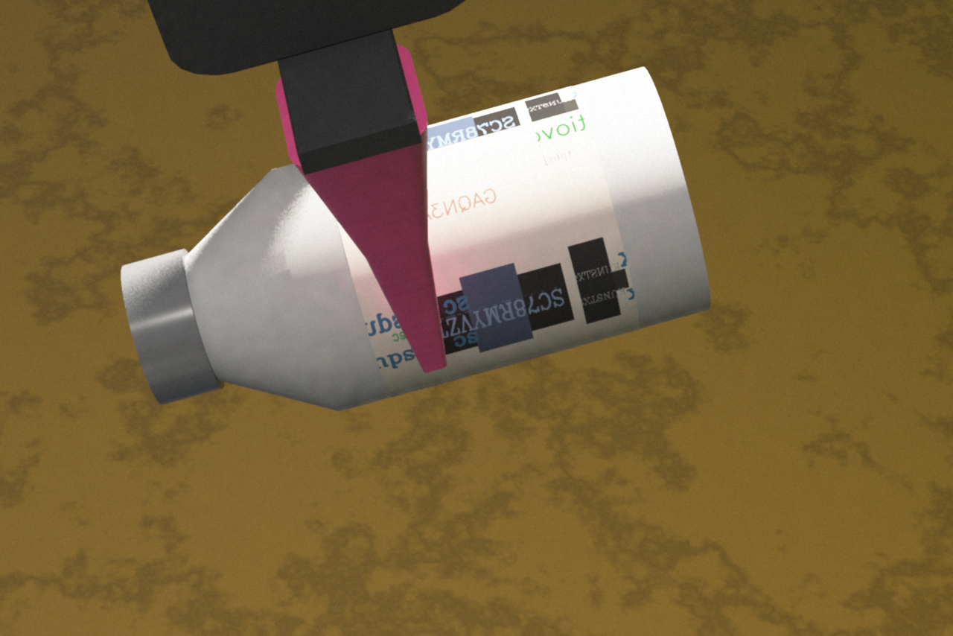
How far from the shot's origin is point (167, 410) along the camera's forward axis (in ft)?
6.648

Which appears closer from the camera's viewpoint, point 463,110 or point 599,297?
point 599,297

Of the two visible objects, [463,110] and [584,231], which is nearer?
[584,231]

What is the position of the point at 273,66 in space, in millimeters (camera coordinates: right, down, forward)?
(-202, -250, 2356)

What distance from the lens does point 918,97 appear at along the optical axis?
2367 millimetres

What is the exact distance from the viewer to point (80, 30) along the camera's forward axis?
2382mm

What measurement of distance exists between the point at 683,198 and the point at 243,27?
10.9 cm

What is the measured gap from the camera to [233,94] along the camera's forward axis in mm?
2323

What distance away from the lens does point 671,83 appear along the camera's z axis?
2.366 meters

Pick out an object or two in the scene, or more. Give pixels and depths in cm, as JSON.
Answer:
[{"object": "bottle", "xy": [508, 249], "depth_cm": 46.4}]

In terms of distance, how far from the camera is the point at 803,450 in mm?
2027

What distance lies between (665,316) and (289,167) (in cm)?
8.2

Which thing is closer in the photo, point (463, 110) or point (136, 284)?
point (136, 284)

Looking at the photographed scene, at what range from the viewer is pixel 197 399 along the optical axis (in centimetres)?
203.7

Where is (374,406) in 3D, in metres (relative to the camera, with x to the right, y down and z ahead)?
(-0.088, 0.077, 2.040)

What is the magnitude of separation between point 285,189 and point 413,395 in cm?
158.1

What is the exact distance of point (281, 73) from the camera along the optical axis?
0.402 meters

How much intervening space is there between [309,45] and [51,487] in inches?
63.18
